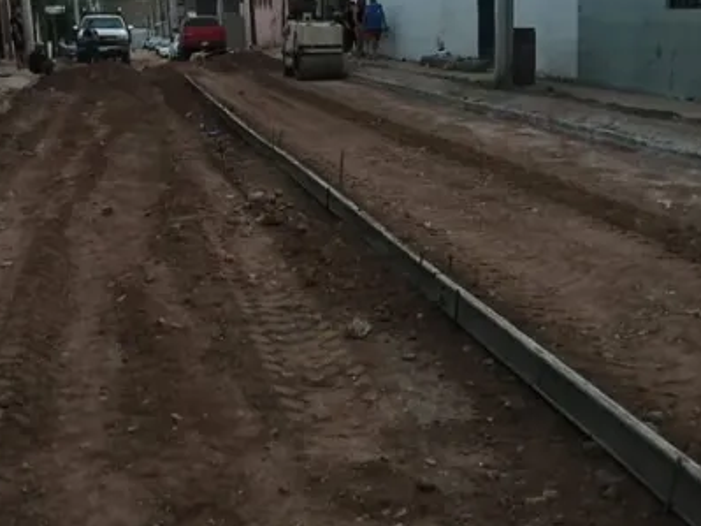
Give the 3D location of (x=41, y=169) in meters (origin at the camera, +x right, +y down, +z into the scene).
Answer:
(-3.65, -1.10, 11.85)

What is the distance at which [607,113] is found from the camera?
15.1 metres

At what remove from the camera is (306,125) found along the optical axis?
1515 cm

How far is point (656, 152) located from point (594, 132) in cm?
165

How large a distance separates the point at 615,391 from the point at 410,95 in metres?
15.9

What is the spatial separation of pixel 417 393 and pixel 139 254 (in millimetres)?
3329

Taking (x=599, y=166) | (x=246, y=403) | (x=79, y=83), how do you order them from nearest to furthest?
(x=246, y=403) → (x=599, y=166) → (x=79, y=83)

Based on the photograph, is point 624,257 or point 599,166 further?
point 599,166

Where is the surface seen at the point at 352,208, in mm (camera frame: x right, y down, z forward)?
(12, -447, 8321)

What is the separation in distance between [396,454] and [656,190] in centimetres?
596

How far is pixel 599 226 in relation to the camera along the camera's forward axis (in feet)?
26.2

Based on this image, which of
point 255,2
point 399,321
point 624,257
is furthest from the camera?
point 255,2

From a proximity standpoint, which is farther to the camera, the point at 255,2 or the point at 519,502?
the point at 255,2

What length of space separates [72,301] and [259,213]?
2.69 metres

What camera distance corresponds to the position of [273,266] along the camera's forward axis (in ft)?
23.1

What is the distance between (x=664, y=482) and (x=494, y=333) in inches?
64.4

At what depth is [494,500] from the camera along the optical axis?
12.6ft

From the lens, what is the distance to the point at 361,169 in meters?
10.8

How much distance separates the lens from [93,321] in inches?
233

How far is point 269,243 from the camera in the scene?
7683mm

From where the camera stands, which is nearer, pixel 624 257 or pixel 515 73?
pixel 624 257

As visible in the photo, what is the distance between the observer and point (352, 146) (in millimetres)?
12675

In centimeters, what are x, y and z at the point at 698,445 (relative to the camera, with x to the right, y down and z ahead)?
(135, 71, 412)
